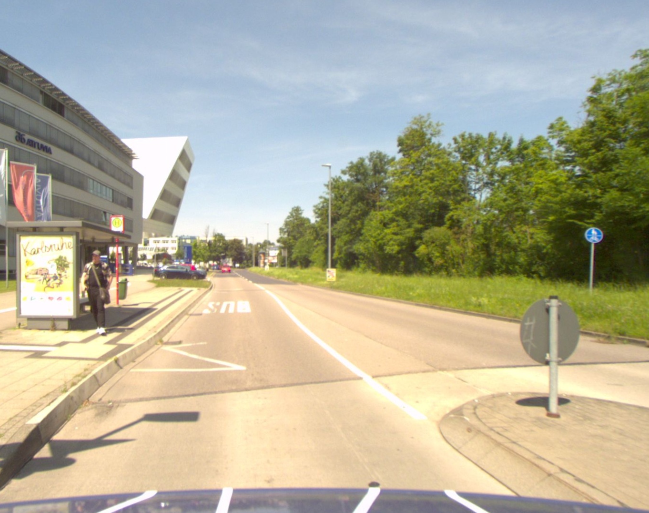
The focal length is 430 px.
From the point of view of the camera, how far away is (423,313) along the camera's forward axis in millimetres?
17318

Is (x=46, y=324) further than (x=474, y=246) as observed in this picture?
No

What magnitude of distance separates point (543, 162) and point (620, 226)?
38.0 feet

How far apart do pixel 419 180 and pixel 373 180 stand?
16.6 metres

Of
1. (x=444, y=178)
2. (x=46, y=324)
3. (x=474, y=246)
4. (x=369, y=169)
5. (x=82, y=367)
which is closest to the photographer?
(x=82, y=367)

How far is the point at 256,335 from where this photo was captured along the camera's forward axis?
35.7ft

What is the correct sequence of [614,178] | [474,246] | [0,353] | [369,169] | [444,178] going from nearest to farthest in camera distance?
1. [0,353]
2. [614,178]
3. [474,246]
4. [444,178]
5. [369,169]

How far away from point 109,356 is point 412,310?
1315cm

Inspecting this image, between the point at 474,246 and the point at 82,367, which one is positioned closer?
the point at 82,367

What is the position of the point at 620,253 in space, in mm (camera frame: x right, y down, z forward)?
(13708, -68, 24814)

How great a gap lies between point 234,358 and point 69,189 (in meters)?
40.3

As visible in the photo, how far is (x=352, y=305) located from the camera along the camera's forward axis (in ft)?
62.8

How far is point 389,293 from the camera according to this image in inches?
903

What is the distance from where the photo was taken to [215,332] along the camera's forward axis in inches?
439

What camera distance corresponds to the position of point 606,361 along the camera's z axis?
966 centimetres

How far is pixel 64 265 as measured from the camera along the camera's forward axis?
824 cm

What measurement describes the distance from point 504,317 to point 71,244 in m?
12.5

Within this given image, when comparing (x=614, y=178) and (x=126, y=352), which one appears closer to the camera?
(x=126, y=352)

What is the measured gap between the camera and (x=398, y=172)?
4955 centimetres

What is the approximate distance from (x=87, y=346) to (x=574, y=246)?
103 ft

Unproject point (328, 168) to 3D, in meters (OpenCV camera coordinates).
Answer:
(-0.10, -6.38, 32.51)

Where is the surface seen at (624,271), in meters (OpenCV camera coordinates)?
(13.85, 0.79, 24.69)

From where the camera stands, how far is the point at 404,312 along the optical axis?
17.1 m
